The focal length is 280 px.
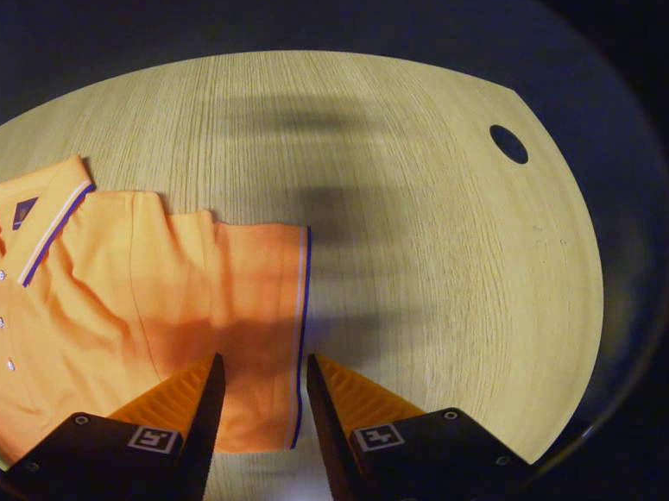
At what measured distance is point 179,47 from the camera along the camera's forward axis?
0.594ft

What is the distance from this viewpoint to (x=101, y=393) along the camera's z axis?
104mm

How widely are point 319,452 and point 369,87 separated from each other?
0.326 m

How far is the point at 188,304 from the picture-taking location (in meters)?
0.139

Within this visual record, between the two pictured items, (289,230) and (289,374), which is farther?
(289,230)

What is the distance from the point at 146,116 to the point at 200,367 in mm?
227

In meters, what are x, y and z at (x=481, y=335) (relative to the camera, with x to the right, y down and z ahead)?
(0.109, 0.066, 0.170)

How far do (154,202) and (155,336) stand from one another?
0.321 ft

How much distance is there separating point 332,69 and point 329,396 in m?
0.295

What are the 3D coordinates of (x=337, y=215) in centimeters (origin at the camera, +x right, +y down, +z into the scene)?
(0.2, -2.5, 17.3)

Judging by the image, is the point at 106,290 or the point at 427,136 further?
the point at 427,136

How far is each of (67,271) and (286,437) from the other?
0.191 metres

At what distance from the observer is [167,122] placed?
17.2 centimetres

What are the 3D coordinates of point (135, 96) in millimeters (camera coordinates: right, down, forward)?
(-176, -173, 175)

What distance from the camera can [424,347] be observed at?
0.160 meters

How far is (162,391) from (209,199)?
0.428 ft

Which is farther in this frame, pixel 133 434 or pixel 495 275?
pixel 495 275

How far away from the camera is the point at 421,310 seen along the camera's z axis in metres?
0.166

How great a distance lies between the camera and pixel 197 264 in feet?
0.481

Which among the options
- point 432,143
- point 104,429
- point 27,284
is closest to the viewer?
point 104,429

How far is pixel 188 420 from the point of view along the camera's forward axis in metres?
0.073

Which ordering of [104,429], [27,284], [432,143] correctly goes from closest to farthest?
[104,429], [27,284], [432,143]

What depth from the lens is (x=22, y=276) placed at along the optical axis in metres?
0.103
